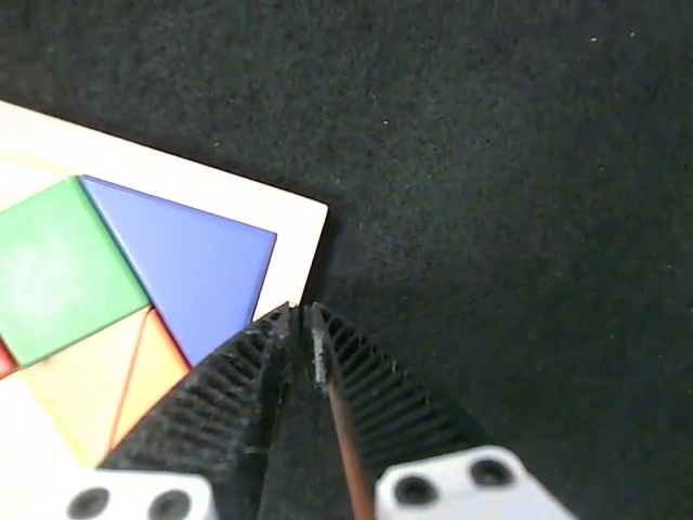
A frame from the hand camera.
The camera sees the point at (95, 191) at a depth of 4.8 inches.
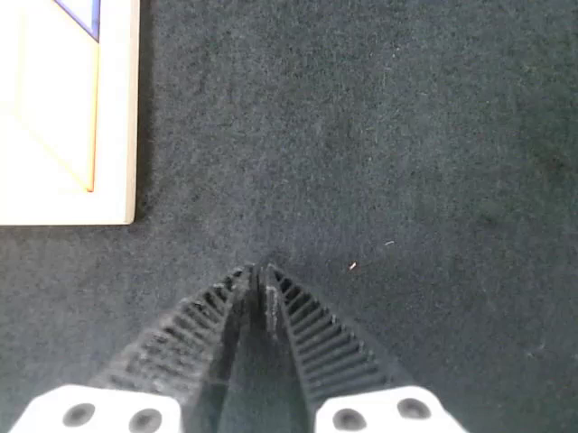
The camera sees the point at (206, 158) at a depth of 5.6 inches.
